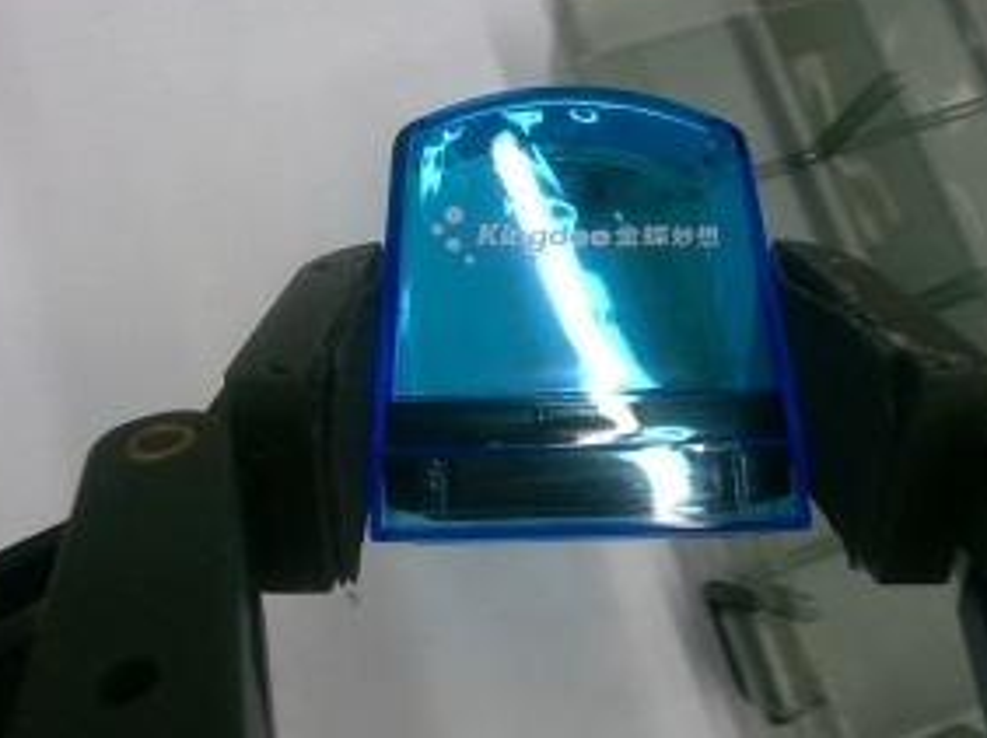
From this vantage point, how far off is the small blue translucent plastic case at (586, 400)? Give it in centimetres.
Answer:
Roughly 8.9 centimetres.
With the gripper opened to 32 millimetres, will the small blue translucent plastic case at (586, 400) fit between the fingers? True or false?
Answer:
False.
